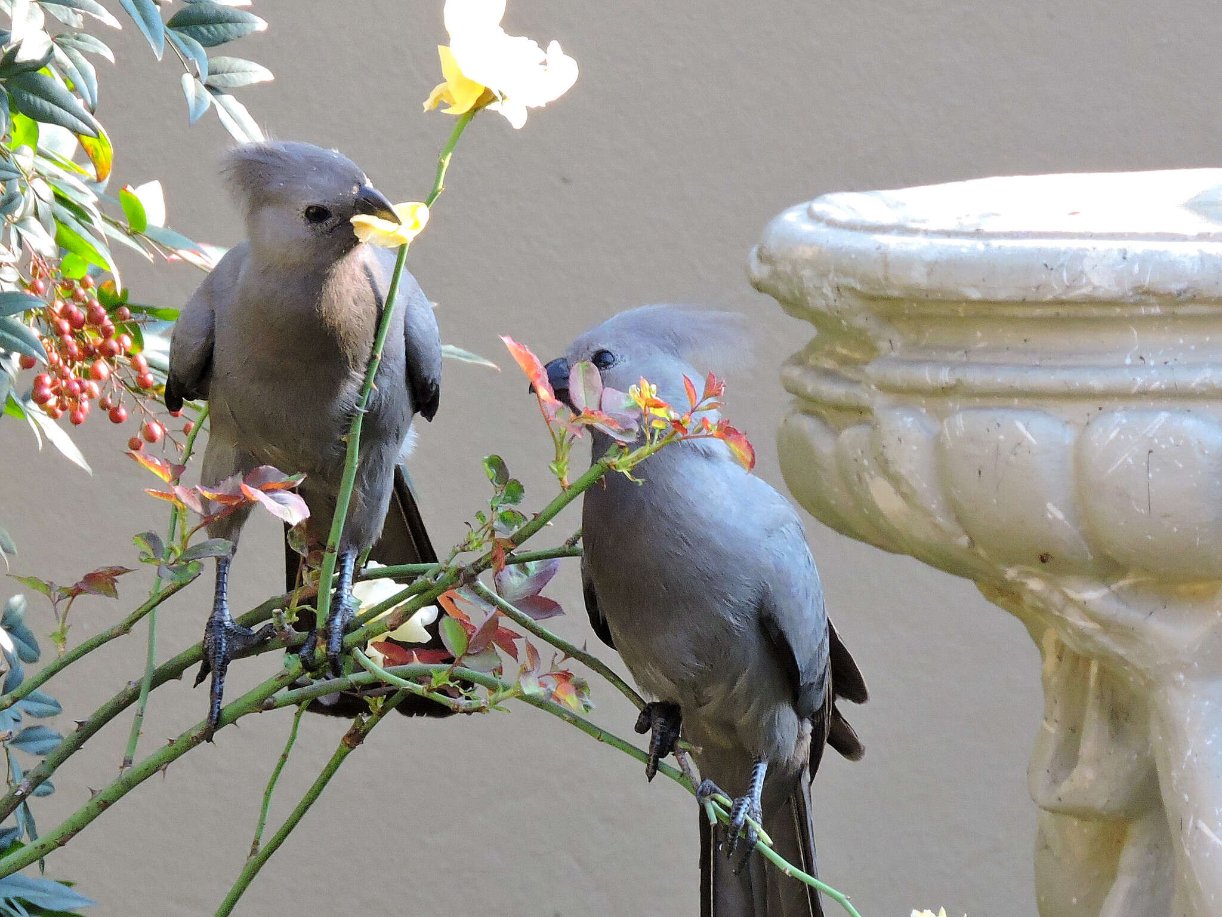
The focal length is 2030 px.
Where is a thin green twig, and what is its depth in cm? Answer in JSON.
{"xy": [151, 614], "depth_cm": 83.8}
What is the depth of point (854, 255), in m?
0.865
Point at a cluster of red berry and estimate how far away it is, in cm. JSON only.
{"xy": [89, 357], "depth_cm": 95.1}
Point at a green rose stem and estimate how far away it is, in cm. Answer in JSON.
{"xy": [363, 400], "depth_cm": 75.9}
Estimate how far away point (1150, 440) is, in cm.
82.5
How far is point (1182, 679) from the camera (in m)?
0.887
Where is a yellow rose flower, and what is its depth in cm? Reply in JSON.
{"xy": [404, 628], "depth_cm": 86.6}
